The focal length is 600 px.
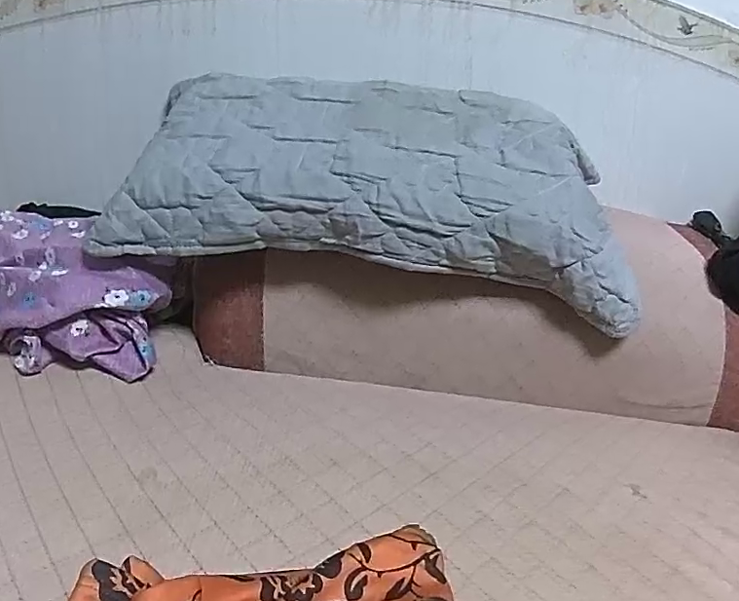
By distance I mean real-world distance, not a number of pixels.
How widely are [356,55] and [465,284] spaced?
0.450 m

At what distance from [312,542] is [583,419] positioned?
0.426 meters

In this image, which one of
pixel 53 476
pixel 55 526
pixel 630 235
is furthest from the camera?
pixel 630 235

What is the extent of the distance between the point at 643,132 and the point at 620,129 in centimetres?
4.3

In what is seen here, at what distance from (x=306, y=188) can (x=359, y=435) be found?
276 mm

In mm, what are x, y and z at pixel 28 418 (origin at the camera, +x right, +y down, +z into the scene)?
(-362, 113, 557)

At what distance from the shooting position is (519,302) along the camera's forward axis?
72.8 cm

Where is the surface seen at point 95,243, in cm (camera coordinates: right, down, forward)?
(-32.1, -8.2, 67.2)

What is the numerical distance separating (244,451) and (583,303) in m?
0.432

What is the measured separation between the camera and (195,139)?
28.41 inches

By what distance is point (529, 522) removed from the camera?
1.676 feet

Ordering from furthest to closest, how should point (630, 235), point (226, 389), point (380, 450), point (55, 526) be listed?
point (630, 235) → point (226, 389) → point (380, 450) → point (55, 526)

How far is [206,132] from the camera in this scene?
2.421 ft

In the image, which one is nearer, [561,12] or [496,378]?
[496,378]

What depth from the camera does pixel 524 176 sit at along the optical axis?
70.3 cm

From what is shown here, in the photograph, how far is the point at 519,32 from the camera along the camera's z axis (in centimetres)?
90.5

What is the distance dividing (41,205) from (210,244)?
1.803 feet

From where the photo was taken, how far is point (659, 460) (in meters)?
0.650

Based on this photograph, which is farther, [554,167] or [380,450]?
[554,167]

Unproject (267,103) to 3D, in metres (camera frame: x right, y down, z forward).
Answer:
(-0.129, -0.284, 0.813)

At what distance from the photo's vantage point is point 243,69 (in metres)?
0.938

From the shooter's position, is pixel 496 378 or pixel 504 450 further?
pixel 496 378

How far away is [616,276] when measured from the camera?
701mm
